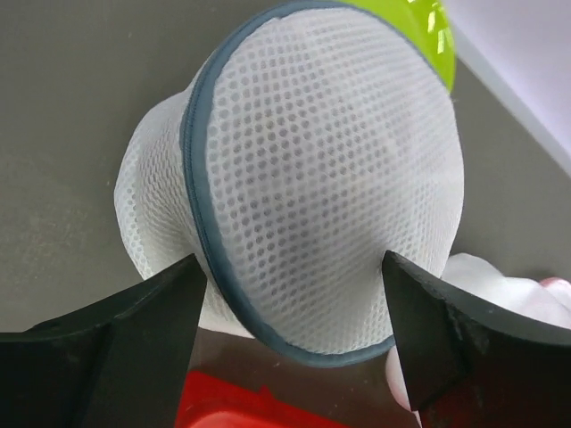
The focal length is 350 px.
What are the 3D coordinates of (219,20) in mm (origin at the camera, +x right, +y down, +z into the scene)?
(-48, -132, 236)

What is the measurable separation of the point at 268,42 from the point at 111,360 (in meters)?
0.105

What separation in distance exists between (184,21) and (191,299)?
189 mm

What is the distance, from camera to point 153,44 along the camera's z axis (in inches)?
8.67

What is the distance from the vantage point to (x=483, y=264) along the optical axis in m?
0.309

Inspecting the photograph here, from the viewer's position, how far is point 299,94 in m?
0.120

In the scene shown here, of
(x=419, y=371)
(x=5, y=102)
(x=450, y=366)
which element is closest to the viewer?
(x=450, y=366)

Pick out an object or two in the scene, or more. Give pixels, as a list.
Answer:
- blue-rimmed mesh laundry bag (321, 178)

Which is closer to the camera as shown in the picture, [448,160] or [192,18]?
[448,160]

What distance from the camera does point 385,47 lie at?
0.478ft

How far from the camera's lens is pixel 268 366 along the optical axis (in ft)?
0.920

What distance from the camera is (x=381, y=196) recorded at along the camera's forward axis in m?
0.135

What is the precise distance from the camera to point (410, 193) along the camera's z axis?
0.489 feet

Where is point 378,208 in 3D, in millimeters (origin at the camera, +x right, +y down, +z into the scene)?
(34, -2, 135)

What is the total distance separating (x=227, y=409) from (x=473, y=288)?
220 millimetres

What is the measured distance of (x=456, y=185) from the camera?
0.580 ft

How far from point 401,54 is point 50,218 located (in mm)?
213

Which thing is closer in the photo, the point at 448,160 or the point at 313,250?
the point at 313,250
